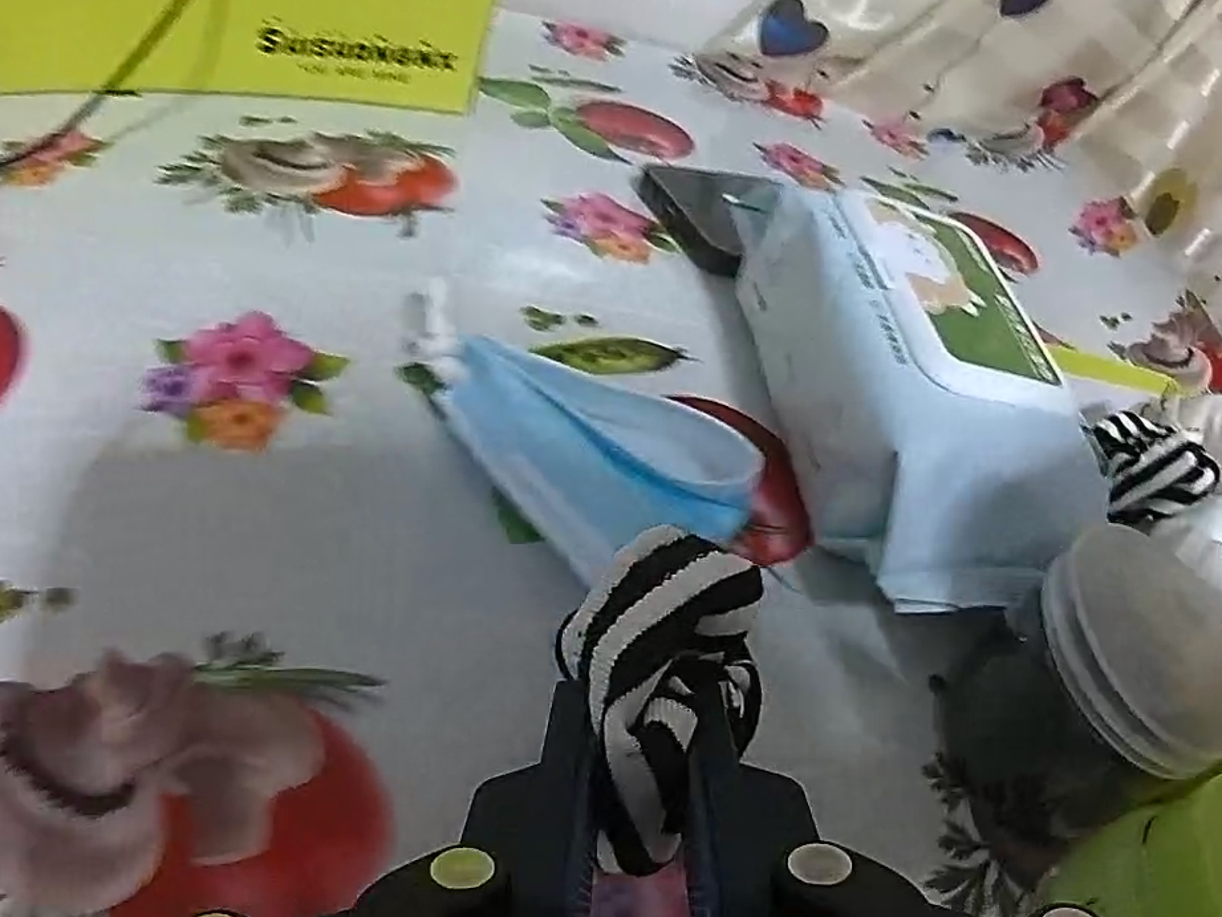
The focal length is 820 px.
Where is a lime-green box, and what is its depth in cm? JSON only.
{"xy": [364, 1], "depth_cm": 30.3}
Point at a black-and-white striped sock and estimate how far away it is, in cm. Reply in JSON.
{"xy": [666, 625], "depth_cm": 11.0}
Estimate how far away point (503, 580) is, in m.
0.196
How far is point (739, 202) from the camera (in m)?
0.303
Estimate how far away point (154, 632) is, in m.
0.157
